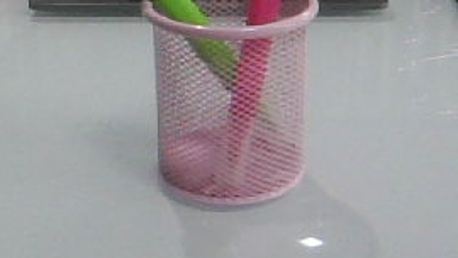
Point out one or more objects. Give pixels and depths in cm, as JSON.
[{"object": "pink mesh pen holder", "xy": [231, 102], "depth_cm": 40.7}]
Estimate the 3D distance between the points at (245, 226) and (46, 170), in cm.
12.5
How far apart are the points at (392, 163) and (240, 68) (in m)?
0.126
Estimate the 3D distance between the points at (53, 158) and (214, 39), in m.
0.149
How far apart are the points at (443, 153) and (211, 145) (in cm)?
15.0
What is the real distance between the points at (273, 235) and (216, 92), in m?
0.077
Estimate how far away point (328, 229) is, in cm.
41.8
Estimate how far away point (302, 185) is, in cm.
45.0
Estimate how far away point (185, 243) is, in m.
0.408
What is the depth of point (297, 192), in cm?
44.8
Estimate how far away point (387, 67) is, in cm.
60.2
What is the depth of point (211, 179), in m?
0.425
